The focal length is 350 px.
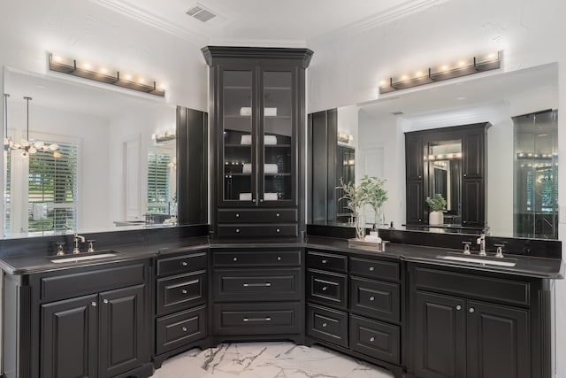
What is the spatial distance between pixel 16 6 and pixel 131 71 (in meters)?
0.87

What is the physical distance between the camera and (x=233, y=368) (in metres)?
2.71

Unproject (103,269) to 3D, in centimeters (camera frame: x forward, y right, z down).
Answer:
(236, -120, 54)

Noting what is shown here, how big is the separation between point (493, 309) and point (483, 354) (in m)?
0.30

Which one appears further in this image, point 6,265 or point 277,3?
point 277,3

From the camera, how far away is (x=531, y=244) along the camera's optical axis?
246cm

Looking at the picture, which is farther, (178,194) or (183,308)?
(178,194)

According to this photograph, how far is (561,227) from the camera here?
2.35 meters

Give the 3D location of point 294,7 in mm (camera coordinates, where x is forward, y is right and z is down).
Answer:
(3135, 106, -1615)

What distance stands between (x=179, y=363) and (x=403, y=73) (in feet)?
10.0

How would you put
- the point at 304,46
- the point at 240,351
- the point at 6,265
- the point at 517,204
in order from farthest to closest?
the point at 304,46 > the point at 240,351 > the point at 517,204 > the point at 6,265

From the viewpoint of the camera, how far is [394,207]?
318 cm

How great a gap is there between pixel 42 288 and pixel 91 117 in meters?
1.43

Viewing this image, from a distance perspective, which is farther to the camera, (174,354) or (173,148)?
(173,148)

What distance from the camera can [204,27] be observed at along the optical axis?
347 cm

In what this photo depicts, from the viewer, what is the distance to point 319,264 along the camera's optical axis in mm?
3070

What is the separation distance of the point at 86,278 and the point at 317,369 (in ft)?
5.91

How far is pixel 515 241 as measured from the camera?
2.53 m

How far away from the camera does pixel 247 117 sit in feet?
11.3

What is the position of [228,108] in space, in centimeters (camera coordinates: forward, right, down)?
(345, -53, -79)

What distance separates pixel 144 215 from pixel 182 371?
136cm

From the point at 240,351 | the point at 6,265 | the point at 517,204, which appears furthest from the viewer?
the point at 240,351

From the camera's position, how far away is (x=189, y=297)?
2936 mm
